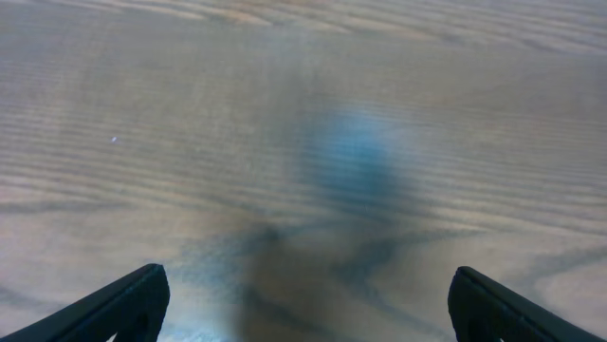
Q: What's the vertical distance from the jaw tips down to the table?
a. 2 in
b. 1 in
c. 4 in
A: c
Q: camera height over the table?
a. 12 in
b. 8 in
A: b
